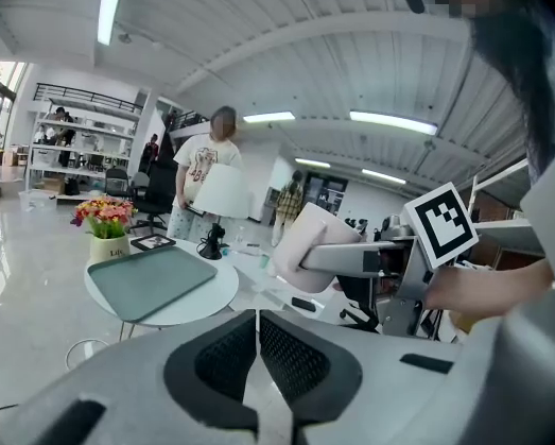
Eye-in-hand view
The surface at 121,254 or the surface at 152,227, farther from camera? Answer in a sentence.
Answer:
The surface at 152,227 is the more distant one.
How far away from the viewer does the surface at 136,184 sit? Answer in a sentence.
Answer:
The depth is 223 cm.
If I drew a straight line from the surface at 302,275 to the surface at 255,138, how long would it be? Tell me briefly.
Answer:
Just about 572 cm.
Could you work out the distance between the surface at 121,254 and the surface at 274,271? Answer in a sentence.
Answer:
They're about 95 cm apart.
What's the camera depth reading for the surface at 302,275? Tell me briefly.
Answer:
17 cm, roughly.
How far apart are the surface at 152,227 and the surface at 189,218 in real space, point to point? Tell me briefly.
Answer:
113 cm
Is the surface at 255,138 further back in the scene than the surface at 274,271? Write 1 for yes and 0 for no.
Answer:
1
What's the camera's distance to the surface at 189,218? Answer in a sentence.
Answer:
It's about 123 cm away.
